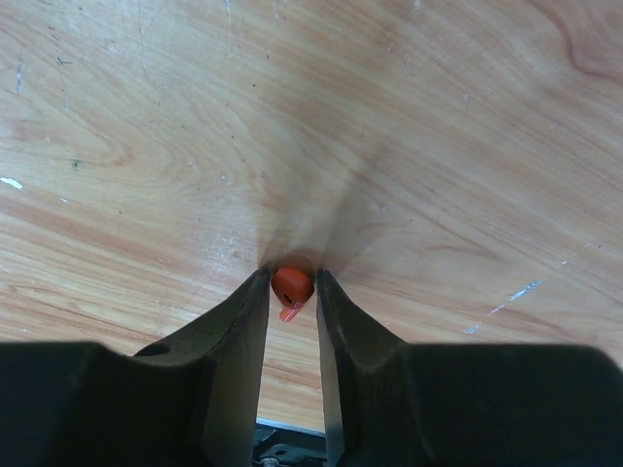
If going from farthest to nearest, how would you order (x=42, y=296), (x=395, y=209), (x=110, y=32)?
(x=42, y=296) > (x=395, y=209) > (x=110, y=32)

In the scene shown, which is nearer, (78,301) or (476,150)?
(476,150)

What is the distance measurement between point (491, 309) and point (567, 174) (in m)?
0.070

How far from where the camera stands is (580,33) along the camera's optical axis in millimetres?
89

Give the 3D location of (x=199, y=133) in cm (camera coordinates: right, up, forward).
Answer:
(-3.1, 2.8, 10.9)

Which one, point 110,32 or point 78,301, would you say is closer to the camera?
point 110,32

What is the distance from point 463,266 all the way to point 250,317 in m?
0.087

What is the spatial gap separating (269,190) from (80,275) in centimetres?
9.2

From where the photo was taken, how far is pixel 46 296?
0.536ft

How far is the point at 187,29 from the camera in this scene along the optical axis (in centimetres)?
9.0

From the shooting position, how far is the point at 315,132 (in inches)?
4.25

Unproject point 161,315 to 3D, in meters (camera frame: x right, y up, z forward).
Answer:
(-0.067, -0.039, 0.171)

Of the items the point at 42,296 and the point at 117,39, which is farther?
the point at 42,296

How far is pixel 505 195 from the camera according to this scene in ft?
0.398

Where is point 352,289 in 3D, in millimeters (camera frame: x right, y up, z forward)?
(18, -24, 155)

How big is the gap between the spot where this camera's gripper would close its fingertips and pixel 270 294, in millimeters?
13

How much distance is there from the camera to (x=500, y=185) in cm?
11.9

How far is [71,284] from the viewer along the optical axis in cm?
15.7

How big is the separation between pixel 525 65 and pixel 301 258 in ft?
0.301

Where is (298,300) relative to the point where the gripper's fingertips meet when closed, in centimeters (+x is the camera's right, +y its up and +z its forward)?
(0.2, -0.7, -0.2)

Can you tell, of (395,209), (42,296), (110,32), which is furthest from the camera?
(42,296)

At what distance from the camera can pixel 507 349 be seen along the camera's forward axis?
34mm

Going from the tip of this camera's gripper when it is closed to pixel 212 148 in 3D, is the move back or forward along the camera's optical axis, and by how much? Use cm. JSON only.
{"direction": "back", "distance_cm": 3.7}

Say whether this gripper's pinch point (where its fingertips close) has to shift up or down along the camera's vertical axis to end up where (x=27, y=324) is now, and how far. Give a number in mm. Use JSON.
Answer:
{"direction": "down", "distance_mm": 25}

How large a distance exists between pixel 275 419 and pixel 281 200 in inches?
7.28

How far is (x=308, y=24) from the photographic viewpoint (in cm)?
8.9

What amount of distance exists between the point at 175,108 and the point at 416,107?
6.6 centimetres
